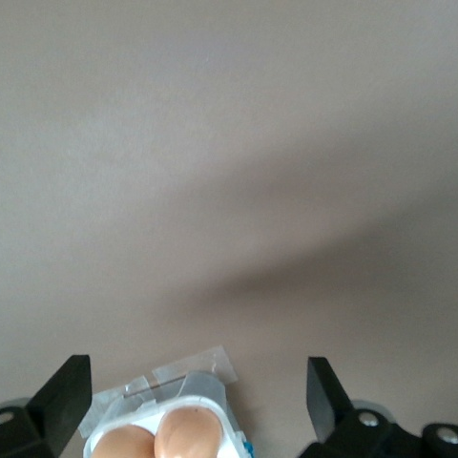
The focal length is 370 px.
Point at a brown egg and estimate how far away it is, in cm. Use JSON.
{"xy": [189, 433], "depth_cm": 22.3}
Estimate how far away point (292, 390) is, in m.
0.267
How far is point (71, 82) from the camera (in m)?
0.231
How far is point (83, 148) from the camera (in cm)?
23.9
